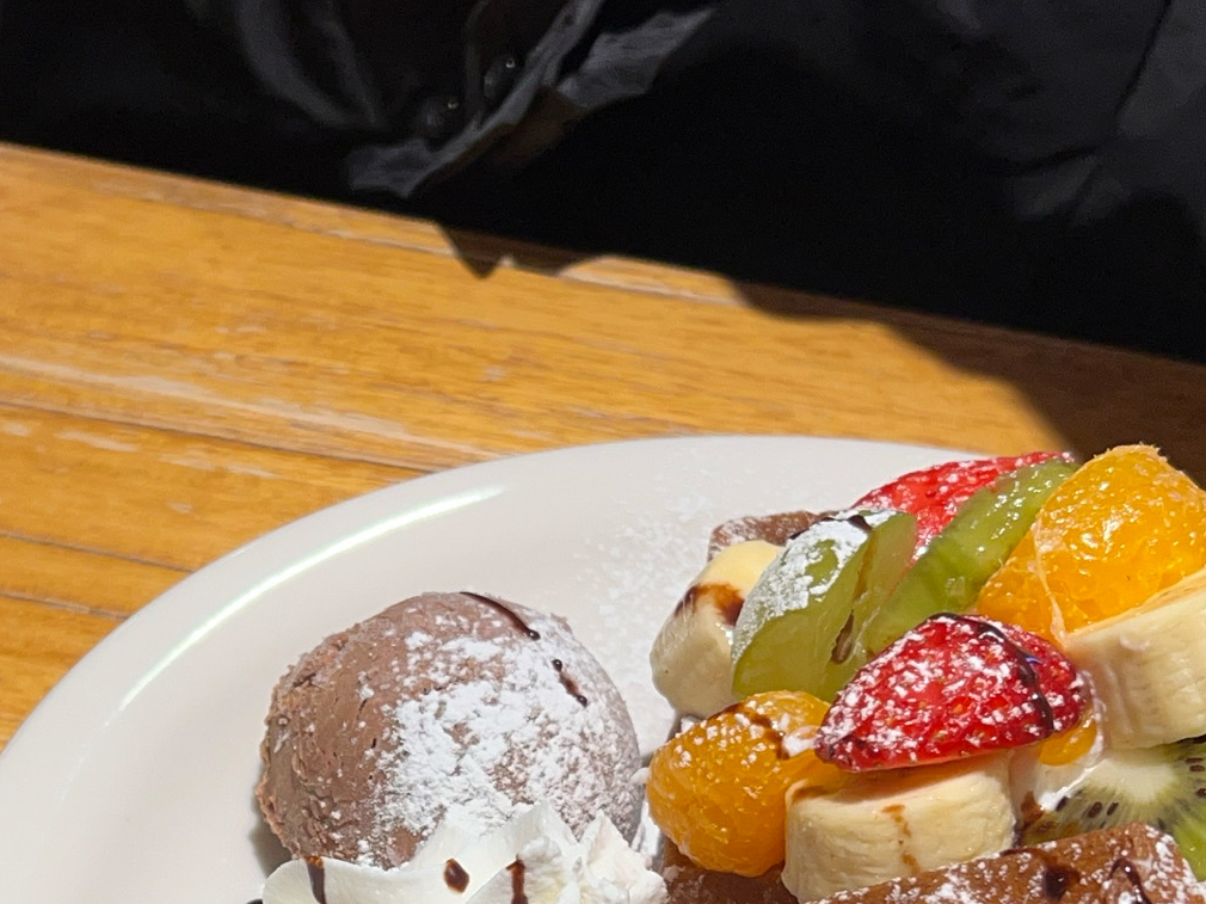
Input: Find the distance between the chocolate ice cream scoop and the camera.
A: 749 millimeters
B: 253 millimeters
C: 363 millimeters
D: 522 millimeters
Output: D
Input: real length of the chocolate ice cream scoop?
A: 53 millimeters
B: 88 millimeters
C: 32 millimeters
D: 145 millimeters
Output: A
